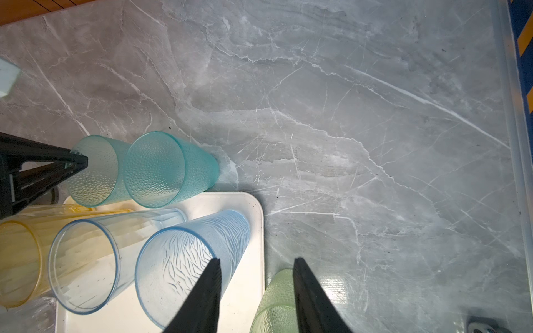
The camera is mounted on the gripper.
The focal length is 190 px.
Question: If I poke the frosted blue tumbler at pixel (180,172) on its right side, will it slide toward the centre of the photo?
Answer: No

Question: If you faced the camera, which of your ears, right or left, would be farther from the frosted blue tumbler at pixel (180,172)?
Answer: Left

